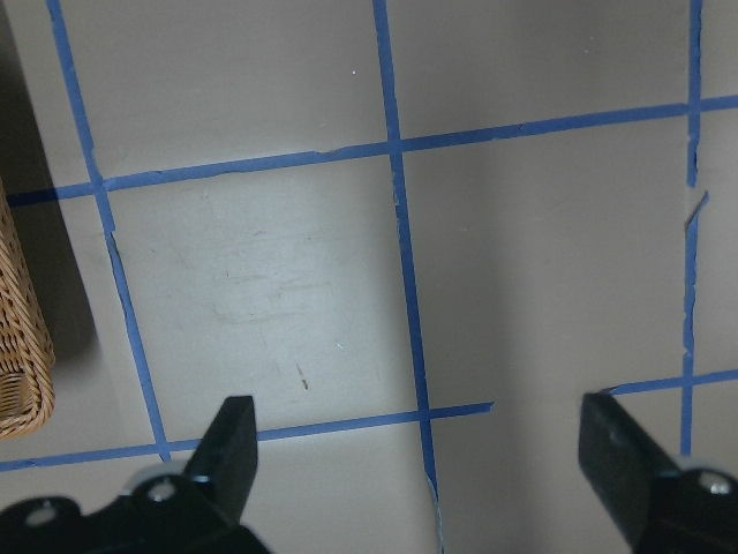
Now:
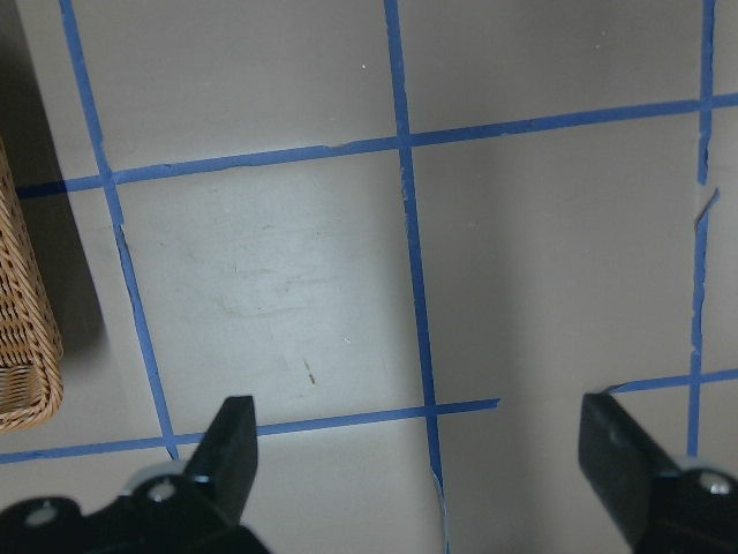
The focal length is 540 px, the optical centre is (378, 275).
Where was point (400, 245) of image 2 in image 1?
[392, 250]
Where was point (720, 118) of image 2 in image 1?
[708, 121]
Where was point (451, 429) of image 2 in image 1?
[445, 434]
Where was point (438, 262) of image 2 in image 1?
[430, 267]
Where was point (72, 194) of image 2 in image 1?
[62, 202]
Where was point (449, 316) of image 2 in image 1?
[441, 321]
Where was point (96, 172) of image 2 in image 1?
[87, 179]
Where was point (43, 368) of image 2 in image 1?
[34, 376]
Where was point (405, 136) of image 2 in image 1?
[396, 142]
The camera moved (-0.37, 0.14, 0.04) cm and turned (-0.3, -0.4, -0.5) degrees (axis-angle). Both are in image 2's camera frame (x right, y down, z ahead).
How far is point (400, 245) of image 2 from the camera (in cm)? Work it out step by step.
In image 1: (392, 250)
Lens distortion: small
With the camera's turn undone = (392, 250) rotated by (0.3, 0.4, 0.5) degrees = (396, 247)
Parallax in x = 396 − 400 = -4 px, too small to triangulate
Estimated depth ≈ 45.1 cm
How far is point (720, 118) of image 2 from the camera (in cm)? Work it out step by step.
In image 1: (708, 121)
Lens distortion: small
With the camera's turn undone = (708, 121) rotated by (0.3, 0.4, 0.5) degrees = (715, 120)
Parallax in x = 715 − 720 = -5 px, too small to triangulate
Estimated depth ≈ 42.7 cm
